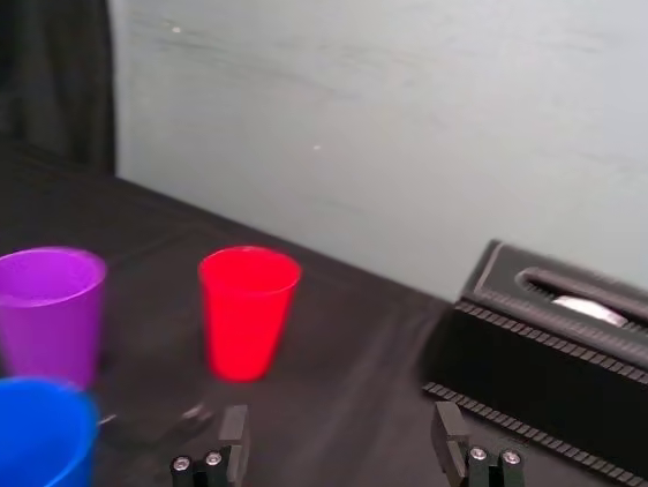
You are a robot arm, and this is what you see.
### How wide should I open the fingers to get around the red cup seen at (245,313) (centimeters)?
5.6 cm

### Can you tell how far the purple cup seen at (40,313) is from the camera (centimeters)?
24.1 cm

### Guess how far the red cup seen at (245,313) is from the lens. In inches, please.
11.3 in

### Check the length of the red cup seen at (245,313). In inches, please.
3.7 in

